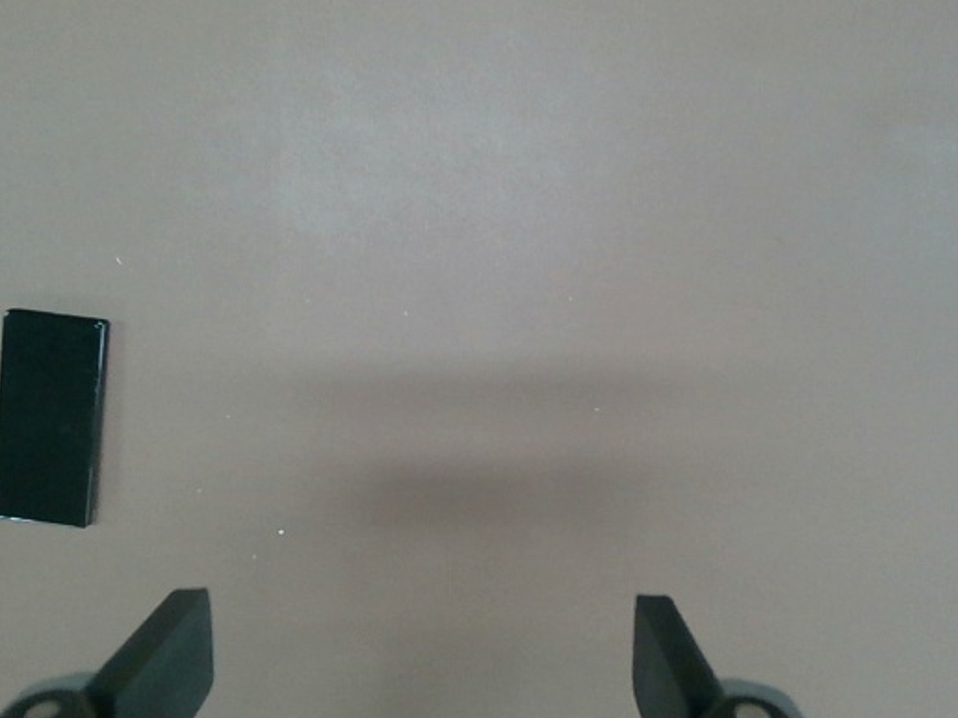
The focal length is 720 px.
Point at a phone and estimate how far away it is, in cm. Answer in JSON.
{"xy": [54, 355], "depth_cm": 51.9}
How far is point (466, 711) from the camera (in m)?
0.575
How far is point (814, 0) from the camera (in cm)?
51.4
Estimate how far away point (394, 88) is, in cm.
51.1
